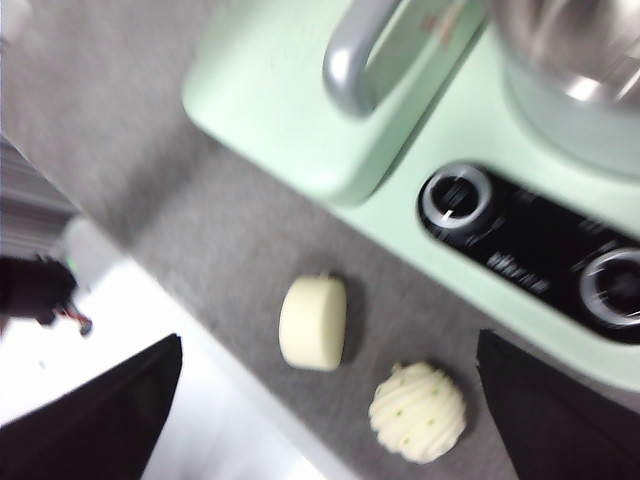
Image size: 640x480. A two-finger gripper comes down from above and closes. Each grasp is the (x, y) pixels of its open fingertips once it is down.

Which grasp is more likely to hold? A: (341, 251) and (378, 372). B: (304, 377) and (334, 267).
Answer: B

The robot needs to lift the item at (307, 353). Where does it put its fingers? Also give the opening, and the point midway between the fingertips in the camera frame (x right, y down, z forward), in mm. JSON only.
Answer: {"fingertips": [[305, 267], [339, 385]], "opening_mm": 87, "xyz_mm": [-5, 61, 323]}

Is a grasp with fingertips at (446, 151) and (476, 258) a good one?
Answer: Yes

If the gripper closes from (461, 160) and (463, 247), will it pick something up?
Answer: No

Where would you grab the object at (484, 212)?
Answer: [[445, 139], [475, 273]]

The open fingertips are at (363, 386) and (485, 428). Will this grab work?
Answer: Yes

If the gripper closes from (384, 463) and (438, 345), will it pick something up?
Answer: Yes

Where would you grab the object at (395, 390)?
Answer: [[391, 354], [454, 470]]

